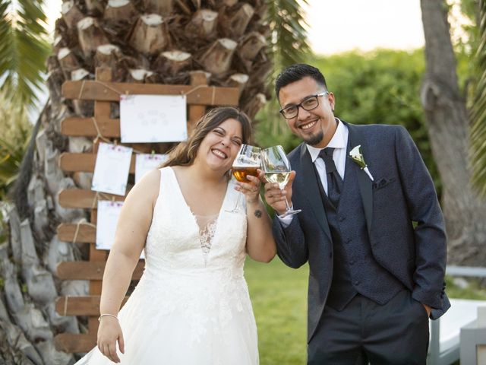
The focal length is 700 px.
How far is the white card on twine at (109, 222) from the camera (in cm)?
434.4
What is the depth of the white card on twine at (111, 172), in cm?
434.8
